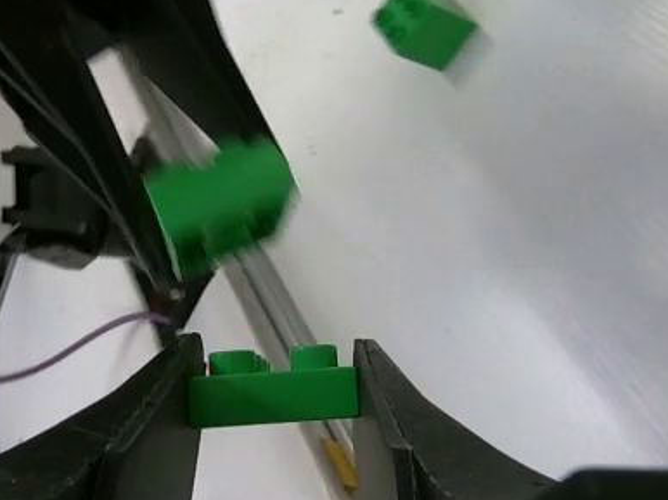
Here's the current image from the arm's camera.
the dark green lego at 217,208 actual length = 3cm
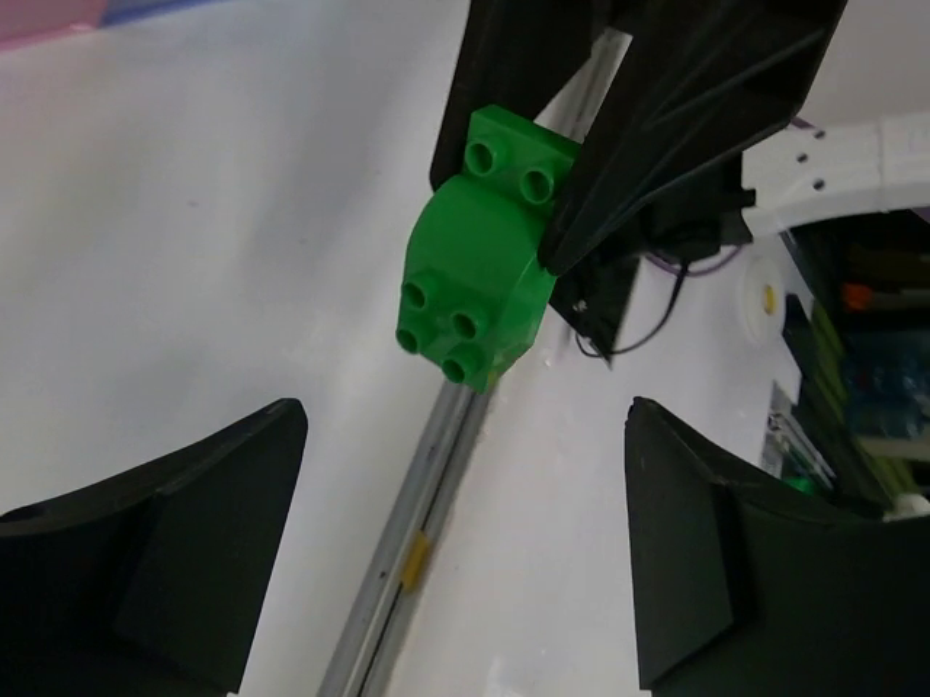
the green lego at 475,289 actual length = 7cm
